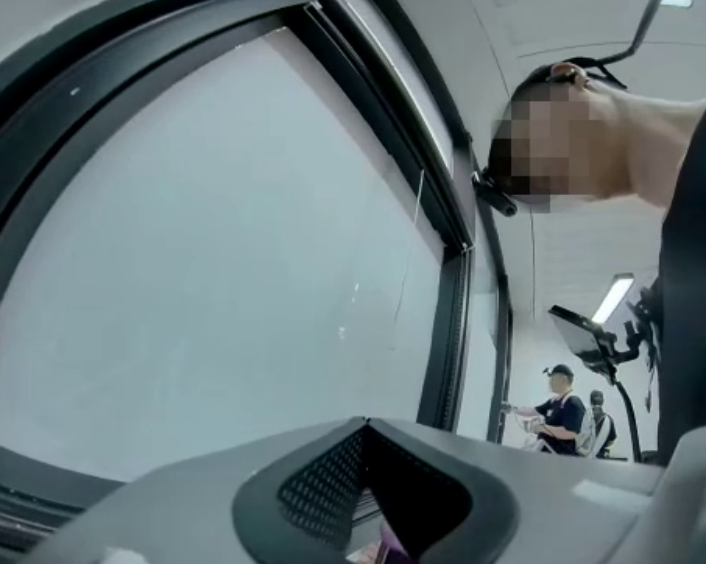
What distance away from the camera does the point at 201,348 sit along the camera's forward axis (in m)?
0.23

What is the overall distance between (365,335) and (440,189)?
453 mm

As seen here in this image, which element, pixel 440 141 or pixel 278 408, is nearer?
pixel 278 408

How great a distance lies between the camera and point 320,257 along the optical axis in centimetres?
38.7

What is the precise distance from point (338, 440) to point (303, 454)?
17mm

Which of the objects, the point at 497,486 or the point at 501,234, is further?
the point at 501,234

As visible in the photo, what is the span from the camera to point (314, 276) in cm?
37.2

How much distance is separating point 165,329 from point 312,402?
0.771 ft

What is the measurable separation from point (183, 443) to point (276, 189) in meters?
0.35

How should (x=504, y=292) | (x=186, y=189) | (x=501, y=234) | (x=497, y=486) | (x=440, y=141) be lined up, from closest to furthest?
(x=497, y=486) → (x=186, y=189) → (x=440, y=141) → (x=501, y=234) → (x=504, y=292)

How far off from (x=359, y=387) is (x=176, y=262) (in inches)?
14.27

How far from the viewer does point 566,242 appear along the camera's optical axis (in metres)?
1.76

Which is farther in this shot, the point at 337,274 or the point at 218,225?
the point at 337,274

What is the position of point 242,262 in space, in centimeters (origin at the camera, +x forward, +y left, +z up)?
(28.5, 13.9, 2.6)

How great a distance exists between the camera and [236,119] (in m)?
0.28

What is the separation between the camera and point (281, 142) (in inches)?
13.40

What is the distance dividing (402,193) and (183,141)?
516 mm

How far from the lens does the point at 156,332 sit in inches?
7.82

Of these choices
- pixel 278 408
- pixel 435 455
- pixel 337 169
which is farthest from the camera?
pixel 337 169

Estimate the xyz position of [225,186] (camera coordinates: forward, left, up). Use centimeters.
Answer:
(27.2, 16.0, 12.3)

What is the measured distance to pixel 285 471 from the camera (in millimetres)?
58

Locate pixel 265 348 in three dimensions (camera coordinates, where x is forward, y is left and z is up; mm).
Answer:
(295, 117, -86)

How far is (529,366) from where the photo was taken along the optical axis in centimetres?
254.7
